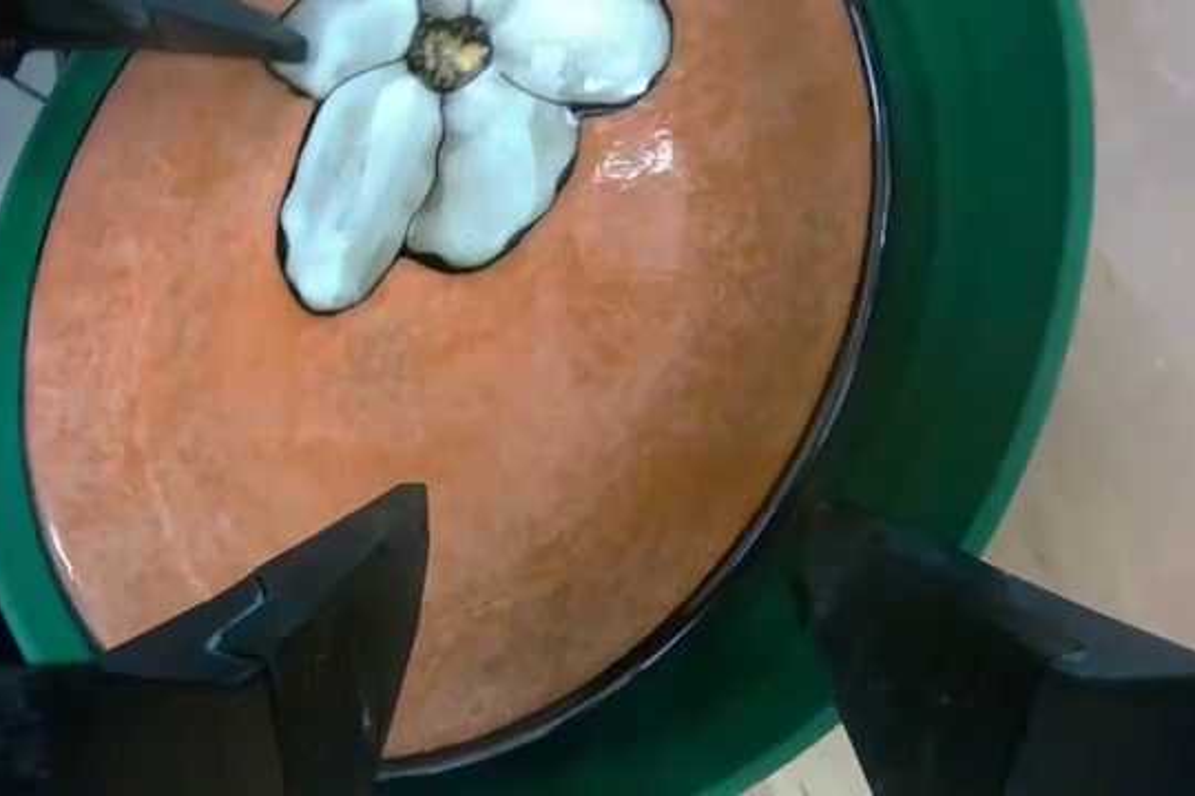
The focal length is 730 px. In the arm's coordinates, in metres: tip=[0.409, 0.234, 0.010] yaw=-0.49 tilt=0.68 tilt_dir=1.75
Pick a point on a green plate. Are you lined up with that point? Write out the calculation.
Green plate: at (722, 710)
Going straight down, the gripper lands at: (673, 513)
Error right in the picture ≈ 0.009 m
Error up in the picture ≈ -0.030 m
Picture right, in the arm's axes = (cos(yaw), sin(yaw)) = (cos(-0.49), sin(-0.49)) = (0.882, -0.471)
Picture up, in the arm's axes = (-sin(yaw), cos(yaw)) = (0.471, 0.882)
Move = error right × picture right + error up × picture up = 0.009 × (0.882, -0.471) + (-0.030) × (0.471, 0.882) = (-0.006, -0.031) m
Goal = tip + move = (0.409, 0.234) + (-0.006, -0.031) = (0.403, 0.203) m
Distance to move = √((-0.006)² + (-0.031)²) = 0.032 m
Lined up (within 0.02 m)? 0.032 ≥ 0.02, so no
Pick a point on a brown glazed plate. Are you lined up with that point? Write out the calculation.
Brown glazed plate: at (461, 257)
Going straight down, the gripper lands at: (673, 513)
Error right in the picture ≈ -0.048 m
Error up in the picture ≈ 0.055 m
Picture right, in the arm's axes = (cos(yaw), sin(yaw)) = (cos(-0.49), sin(-0.49)) = (0.882, -0.471)
Picture up, in the arm's axes = (-sin(yaw), cos(yaw)) = (0.471, 0.882)
Move = error right × picture right + error up × picture up = -0.048 × (0.882, -0.471) + 0.055 × (0.471, 0.882) = (-0.016, 0.071) m
Goal = tip + move = (0.409, 0.234) + (-0.016, 0.071) = (0.393, 0.305) m
Distance to move = √((-0.016)² + 0.071²) = 0.073 m
Lined up (within 0.02 m)? 0.073 ≥ 0.02, so no
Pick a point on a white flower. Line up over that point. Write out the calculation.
White flower: at (450, 80)
Going straight down, the gripper lands at: (673, 513)
Error right in the picture ≈ -0.050 m
Error up in the picture ≈ 0.097 m
Picture right, in the arm's axes = (cos(yaw), sin(yaw)) = (cos(-0.49), sin(-0.49)) = (0.882, -0.471)
Picture up, in the arm's axes = (-sin(yaw), cos(yaw)) = (0.471, 0.882)
Move = error right × picture right + error up × picture up = -0.050 × (0.882, -0.471) + 0.097 × (0.471, 0.882) = (0.002, 0.109) m
Goal = tip + move = (0.409, 0.234) + (0.002, 0.109) = (0.411, 0.343) m
Distance to move = √(0.002² + 0.109²) = 0.109 m
Lined up to begin with (within 0.02 m)? 0.109 ≥ 0.02, so no
